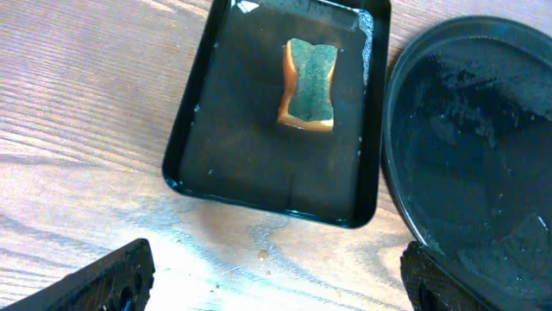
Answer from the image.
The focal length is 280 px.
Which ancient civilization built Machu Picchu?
The Inca
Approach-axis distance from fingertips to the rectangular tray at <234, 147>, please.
18.3 centimeters
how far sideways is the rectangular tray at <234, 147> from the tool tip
left 4.3 centimeters
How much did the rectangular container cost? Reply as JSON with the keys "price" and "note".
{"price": null, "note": "The price can't be told from the photo."}
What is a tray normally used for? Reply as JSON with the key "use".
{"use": "holding or carrying items"}
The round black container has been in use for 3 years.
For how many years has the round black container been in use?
It has been in use for 3 years.
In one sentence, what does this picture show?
A small green and orange item that looks like a sponge lies in a black rectangular tray on a wood-grain surface, beside a round black container, with dark gripper tips at the bottom edge.
